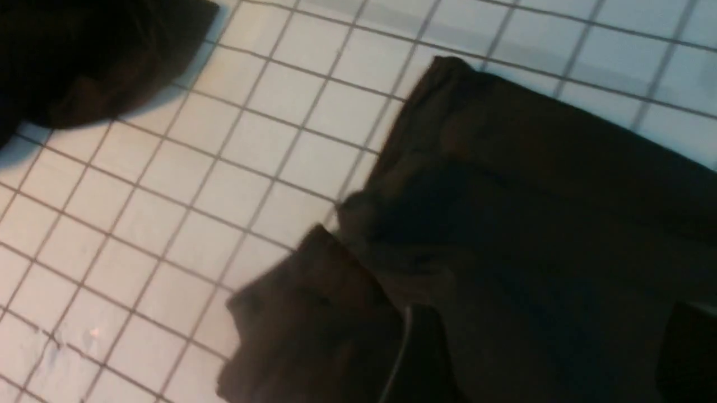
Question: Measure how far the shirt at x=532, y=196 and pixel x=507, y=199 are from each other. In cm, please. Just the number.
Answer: 1.4

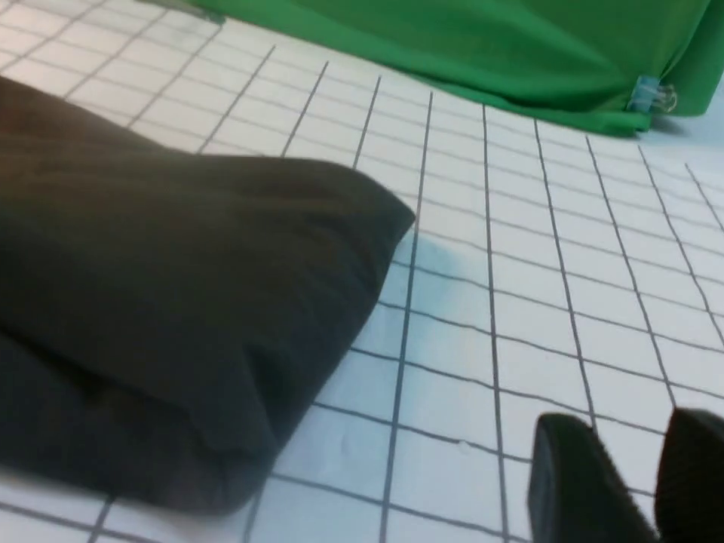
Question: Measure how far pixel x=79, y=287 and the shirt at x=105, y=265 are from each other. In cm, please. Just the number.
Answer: 1.6

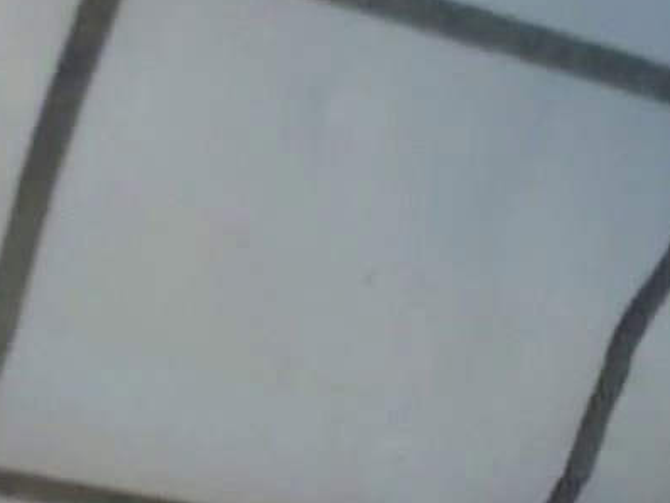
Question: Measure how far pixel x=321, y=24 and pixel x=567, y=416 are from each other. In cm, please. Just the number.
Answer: 4.0

